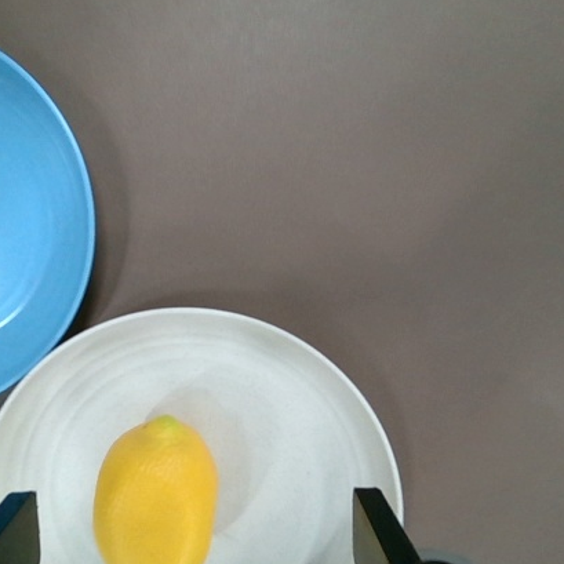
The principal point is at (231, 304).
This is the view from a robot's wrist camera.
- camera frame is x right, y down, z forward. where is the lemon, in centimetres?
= [-3.4, 9.0, 23.7]
